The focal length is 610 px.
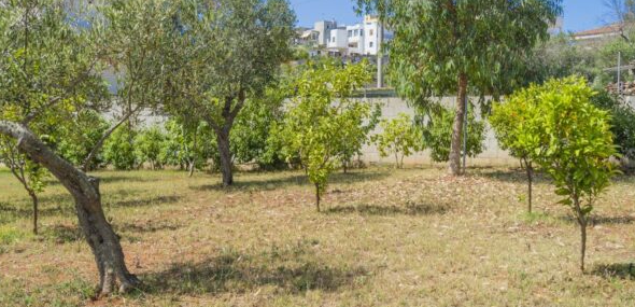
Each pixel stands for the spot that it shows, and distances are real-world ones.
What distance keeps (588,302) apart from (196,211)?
7994 millimetres

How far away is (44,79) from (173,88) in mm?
1919

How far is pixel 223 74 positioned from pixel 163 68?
705cm

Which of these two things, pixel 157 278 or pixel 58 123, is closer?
pixel 157 278

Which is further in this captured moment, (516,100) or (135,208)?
(135,208)

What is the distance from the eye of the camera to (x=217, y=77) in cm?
1517

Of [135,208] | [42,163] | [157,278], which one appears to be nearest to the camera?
[42,163]

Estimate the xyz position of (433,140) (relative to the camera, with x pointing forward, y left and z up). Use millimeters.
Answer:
(18215, -3442, 389)

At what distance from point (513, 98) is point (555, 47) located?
3685cm

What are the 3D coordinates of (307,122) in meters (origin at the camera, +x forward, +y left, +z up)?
(12.06, 0.21, 0.62)

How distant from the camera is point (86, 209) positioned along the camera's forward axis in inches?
248

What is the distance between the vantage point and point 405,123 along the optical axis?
19.3 metres

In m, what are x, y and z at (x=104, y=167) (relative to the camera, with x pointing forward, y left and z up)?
(24.07, 8.46, -0.55)

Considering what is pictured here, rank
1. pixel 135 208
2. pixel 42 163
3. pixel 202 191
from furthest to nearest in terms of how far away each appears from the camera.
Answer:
pixel 202 191
pixel 135 208
pixel 42 163

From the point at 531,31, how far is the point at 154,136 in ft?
45.4

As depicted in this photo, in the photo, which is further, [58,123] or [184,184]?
[184,184]

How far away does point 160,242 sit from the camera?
363 inches

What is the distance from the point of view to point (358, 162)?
2024 centimetres

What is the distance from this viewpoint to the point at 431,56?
14.5 meters

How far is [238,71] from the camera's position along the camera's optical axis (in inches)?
611

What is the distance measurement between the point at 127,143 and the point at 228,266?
653 inches

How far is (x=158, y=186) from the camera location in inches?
655

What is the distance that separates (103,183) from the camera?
17.9 metres
